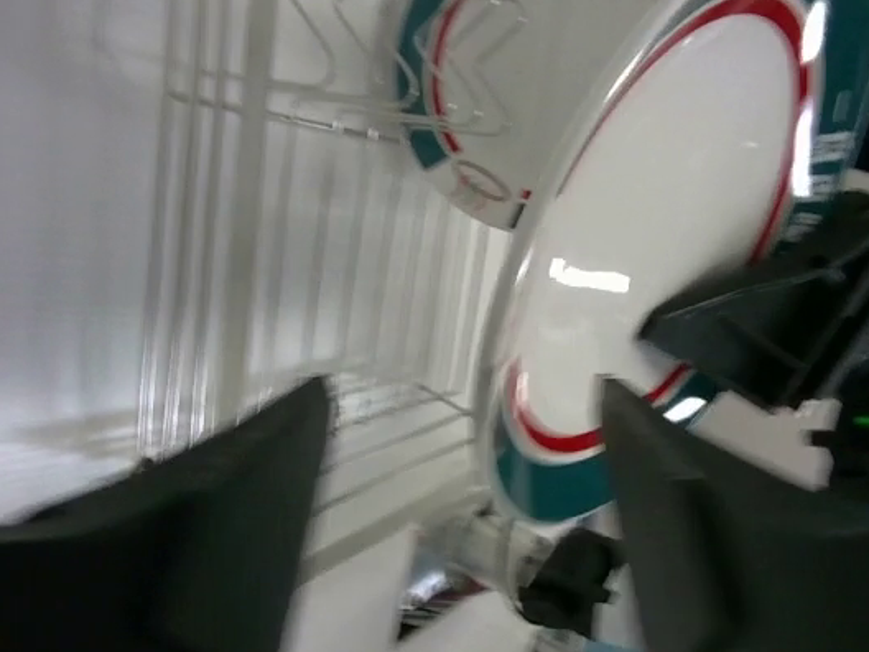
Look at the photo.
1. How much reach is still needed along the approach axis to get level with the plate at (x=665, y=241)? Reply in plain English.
Only counting the approach direction, the plate at (x=665, y=241) is forward of the fingertip plane by 8.6 cm.
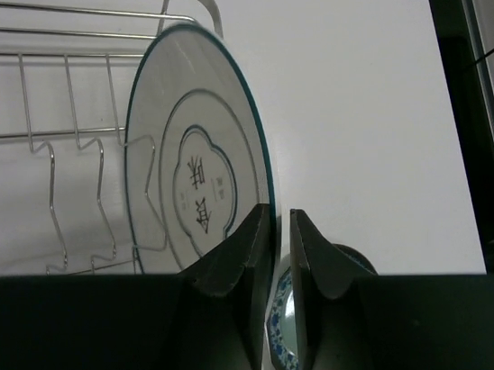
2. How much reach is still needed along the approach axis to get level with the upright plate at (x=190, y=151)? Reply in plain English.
Only counting the approach direction, the upright plate at (x=190, y=151) is forward of the fingertip plane by 5.9 cm.
